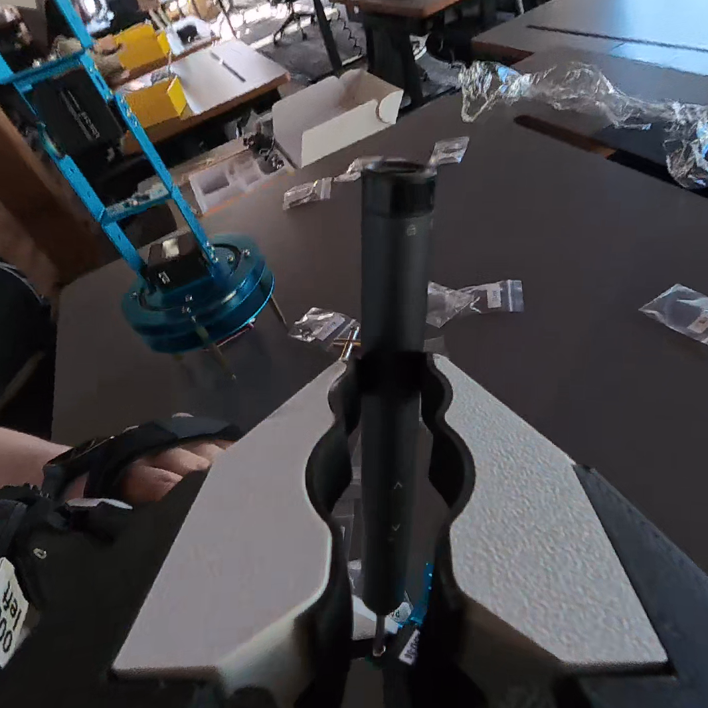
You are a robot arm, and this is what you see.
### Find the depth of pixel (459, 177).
59.6 centimeters

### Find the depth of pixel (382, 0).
283.3 centimeters

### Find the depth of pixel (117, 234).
42.3 centimeters

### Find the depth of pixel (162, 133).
235.7 centimeters

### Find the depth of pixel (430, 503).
31.1 centimeters

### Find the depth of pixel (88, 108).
36.7 centimeters

